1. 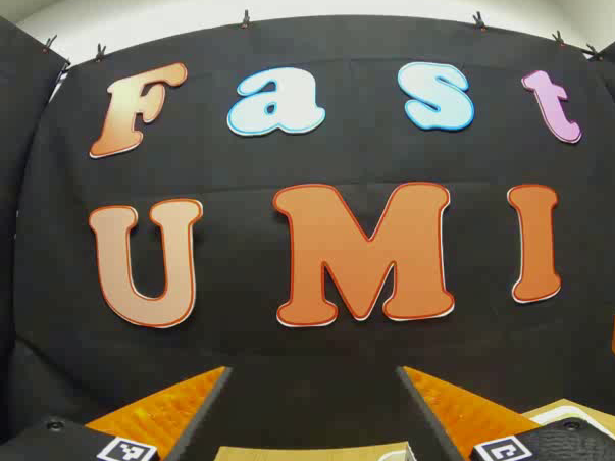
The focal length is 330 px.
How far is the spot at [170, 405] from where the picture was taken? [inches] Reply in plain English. The camera sees the spot at [170, 405] at a depth of 3.8 inches.
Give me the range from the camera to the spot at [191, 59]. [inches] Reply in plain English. In camera coordinates, the spot at [191, 59] has a depth of 29.8 inches.
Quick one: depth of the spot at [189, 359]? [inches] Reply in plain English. The estimated depth of the spot at [189, 359] from the camera is 26.1 inches.
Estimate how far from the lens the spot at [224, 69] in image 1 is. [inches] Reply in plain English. Relative to the camera, the spot at [224, 69] in image 1 sits at a depth of 29.4 inches.
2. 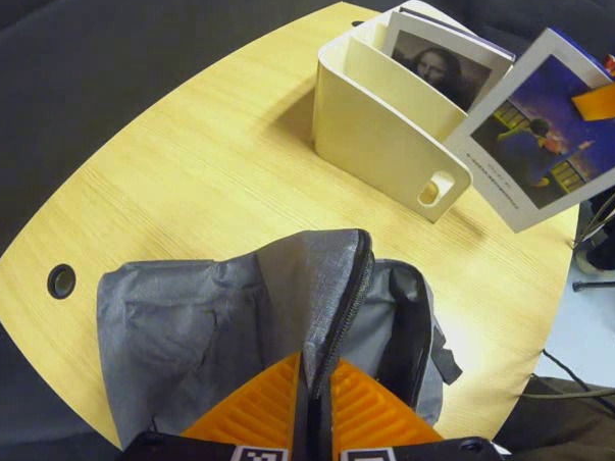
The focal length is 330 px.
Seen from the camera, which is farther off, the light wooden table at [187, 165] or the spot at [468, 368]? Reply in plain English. When the light wooden table at [187, 165] and the spot at [468, 368] are compared by camera distance, the farther is the light wooden table at [187, 165].
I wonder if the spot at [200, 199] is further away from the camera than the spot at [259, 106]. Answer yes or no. no
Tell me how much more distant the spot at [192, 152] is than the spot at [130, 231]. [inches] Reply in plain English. Measured from the camera, the spot at [192, 152] sits behind the spot at [130, 231] by 2.5 inches.
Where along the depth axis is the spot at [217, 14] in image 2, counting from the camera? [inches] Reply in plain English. The spot at [217, 14] in image 2 appears at a camera distance of 18.0 inches.
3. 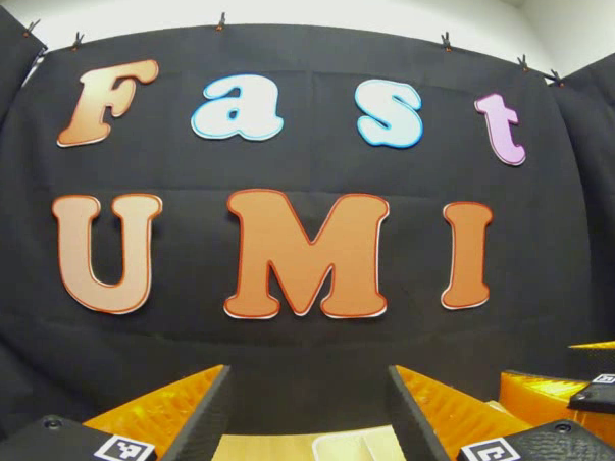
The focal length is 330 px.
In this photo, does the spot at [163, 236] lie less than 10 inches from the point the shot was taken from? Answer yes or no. no
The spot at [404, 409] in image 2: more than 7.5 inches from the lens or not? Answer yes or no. no
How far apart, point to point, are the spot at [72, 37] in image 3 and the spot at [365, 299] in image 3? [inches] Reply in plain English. Going straight from the spot at [72, 37] in image 3 to the spot at [365, 299] in image 3 covers 55.7 inches.
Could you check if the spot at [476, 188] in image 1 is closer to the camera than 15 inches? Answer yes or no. no
